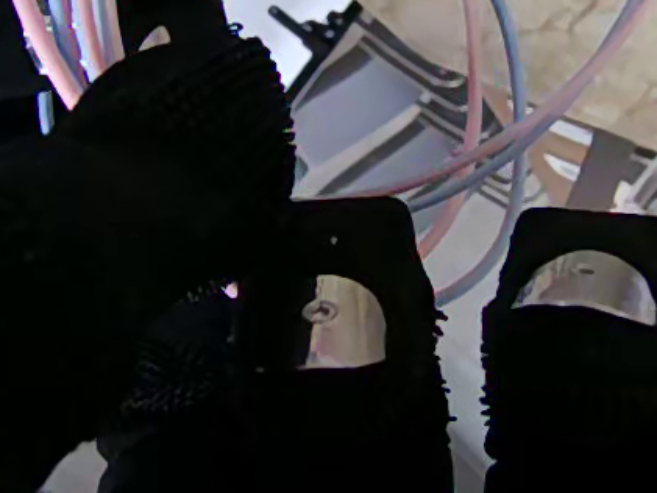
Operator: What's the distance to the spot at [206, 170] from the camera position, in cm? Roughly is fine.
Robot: 9 cm.
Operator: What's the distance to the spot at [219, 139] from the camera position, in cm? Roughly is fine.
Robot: 9 cm.
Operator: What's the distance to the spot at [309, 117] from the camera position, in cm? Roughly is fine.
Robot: 101 cm.
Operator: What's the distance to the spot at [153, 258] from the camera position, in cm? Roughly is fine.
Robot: 8 cm.
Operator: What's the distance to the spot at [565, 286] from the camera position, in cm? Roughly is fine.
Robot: 10 cm.
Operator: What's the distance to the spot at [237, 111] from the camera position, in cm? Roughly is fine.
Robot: 10 cm.
